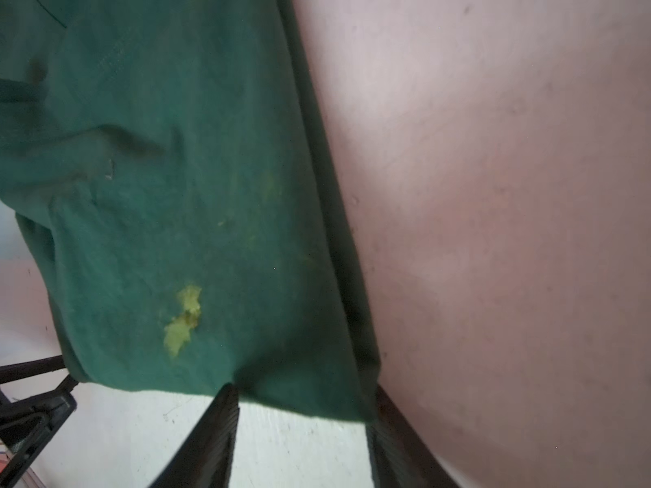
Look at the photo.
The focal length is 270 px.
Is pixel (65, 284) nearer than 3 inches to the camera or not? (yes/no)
No
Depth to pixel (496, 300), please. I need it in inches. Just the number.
3.1
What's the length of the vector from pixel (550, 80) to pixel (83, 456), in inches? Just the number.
16.7
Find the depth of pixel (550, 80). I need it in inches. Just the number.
2.7
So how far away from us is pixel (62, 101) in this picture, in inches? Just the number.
4.9
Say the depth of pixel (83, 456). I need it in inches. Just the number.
10.0
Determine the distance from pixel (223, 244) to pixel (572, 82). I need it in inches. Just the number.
3.9
